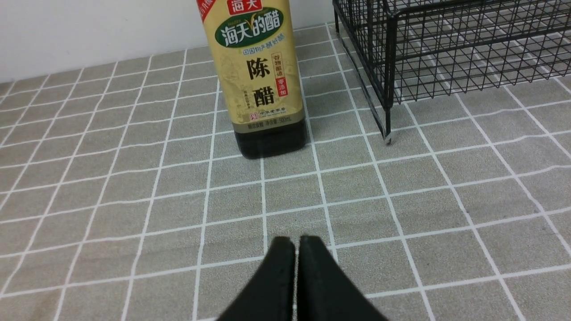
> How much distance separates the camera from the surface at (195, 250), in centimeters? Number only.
32
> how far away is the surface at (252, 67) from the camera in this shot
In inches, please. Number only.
13
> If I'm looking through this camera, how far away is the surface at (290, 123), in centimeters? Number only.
37
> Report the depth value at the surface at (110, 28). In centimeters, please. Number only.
54
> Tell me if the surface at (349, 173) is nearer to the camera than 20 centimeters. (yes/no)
no
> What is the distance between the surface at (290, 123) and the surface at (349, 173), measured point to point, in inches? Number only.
3
